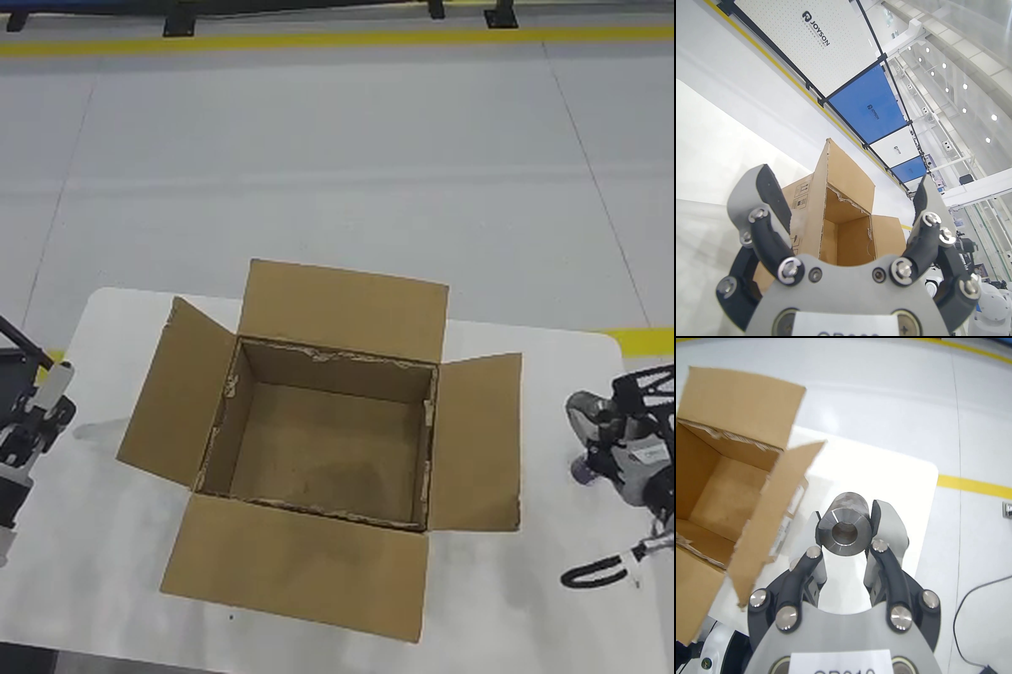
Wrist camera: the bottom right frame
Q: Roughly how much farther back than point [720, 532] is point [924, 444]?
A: 26.6 in
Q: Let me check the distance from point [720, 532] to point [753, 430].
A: 11.9 in
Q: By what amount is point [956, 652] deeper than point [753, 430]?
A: 17.5 in
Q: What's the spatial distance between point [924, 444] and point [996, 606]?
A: 43.8 in
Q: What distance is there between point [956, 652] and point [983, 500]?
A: 36.2 in
